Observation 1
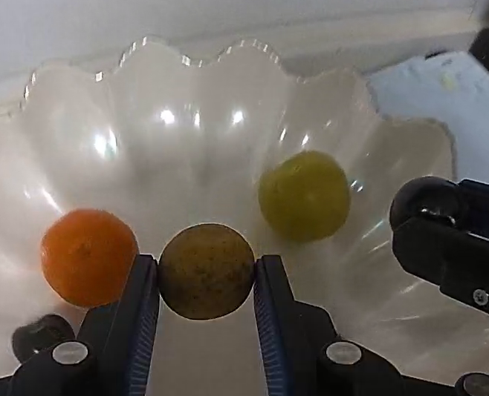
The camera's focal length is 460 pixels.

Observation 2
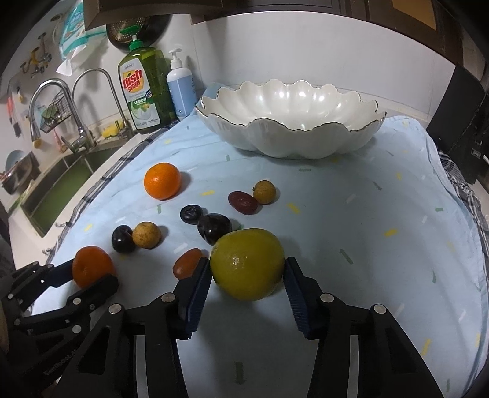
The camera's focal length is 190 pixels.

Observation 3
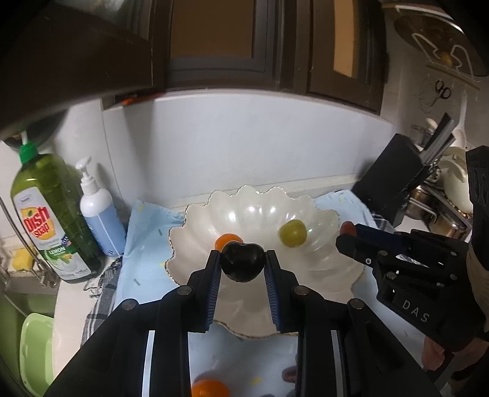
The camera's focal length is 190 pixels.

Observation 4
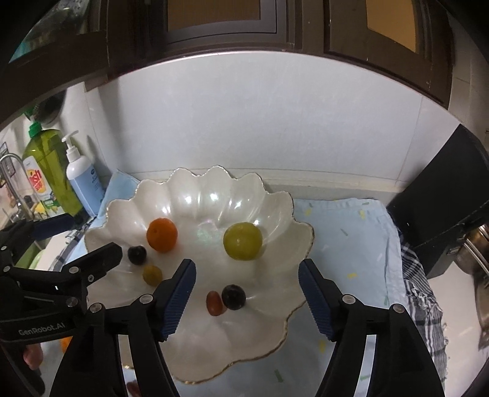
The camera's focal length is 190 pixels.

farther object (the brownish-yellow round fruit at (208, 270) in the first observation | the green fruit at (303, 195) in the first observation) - the green fruit
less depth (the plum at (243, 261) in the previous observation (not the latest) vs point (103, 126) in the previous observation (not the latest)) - the plum at (243, 261) in the previous observation (not the latest)
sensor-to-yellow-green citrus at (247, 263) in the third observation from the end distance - 9.9 cm
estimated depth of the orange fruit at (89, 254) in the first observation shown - 19.2 cm
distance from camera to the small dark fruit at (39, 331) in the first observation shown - 17.6 cm
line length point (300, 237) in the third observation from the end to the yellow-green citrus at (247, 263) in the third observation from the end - 6.7 cm
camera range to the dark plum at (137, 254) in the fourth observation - 21.8 cm
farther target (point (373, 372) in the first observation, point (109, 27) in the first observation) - point (109, 27) in the first observation
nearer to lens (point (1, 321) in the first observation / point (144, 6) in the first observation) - point (1, 321) in the first observation
